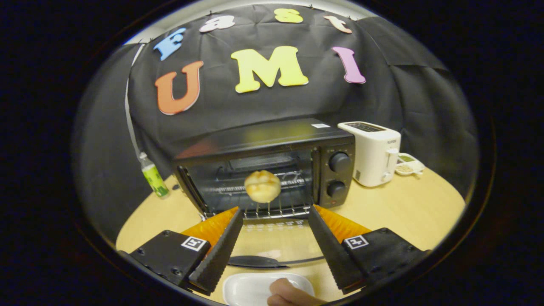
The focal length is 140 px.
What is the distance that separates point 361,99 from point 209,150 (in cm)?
77.0

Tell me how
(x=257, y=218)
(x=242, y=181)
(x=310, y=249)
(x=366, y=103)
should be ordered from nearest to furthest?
(x=310, y=249), (x=257, y=218), (x=242, y=181), (x=366, y=103)

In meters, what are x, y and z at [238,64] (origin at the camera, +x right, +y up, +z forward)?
(-0.180, 0.523, 0.504)

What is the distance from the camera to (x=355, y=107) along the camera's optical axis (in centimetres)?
59.4

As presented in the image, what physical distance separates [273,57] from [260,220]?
75.6cm

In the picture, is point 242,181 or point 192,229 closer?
point 192,229

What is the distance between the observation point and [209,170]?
32.2cm

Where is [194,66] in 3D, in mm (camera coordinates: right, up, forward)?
(-416, 543, 465)

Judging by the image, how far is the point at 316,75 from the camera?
535 mm

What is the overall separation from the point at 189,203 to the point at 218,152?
304 mm

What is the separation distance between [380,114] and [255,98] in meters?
0.714

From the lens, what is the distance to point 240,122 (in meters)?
0.576

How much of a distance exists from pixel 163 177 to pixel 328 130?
868mm

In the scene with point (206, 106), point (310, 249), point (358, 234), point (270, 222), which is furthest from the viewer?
point (206, 106)

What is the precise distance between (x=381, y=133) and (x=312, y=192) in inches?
9.31

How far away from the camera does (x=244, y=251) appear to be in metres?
0.201

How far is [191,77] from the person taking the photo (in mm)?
482

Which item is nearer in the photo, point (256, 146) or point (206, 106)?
point (256, 146)

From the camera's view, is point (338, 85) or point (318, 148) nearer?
point (318, 148)

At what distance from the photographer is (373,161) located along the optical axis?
272 mm

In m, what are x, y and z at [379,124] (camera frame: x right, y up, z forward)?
(0.618, 0.231, 0.634)

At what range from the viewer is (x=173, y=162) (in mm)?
206

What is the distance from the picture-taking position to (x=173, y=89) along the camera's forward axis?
1.575 feet
